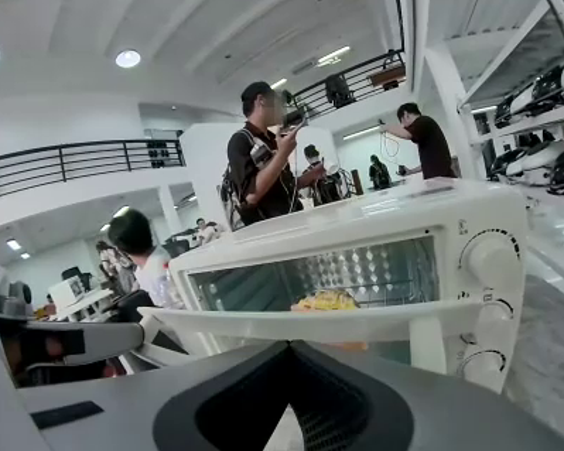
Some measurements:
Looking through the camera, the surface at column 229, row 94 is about 595.3 centimeters away.
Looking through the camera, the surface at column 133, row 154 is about 396.9 centimeters away.
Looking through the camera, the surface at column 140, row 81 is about 396.4 centimeters away.
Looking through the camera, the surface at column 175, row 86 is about 469.8 centimeters away.
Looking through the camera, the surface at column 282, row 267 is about 50.4 centimeters away.
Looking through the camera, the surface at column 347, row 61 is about 448.5 centimeters away.
